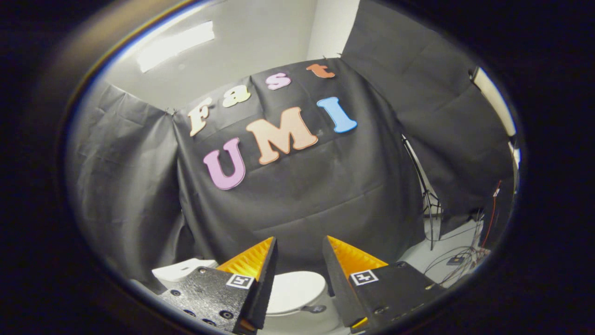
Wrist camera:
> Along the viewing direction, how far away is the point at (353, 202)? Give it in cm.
69.6
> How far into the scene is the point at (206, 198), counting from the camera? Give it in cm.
78.4
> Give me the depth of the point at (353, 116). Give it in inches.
32.6
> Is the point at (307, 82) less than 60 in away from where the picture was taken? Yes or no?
yes
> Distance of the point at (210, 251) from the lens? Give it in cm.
63.5
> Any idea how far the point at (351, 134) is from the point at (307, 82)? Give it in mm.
604
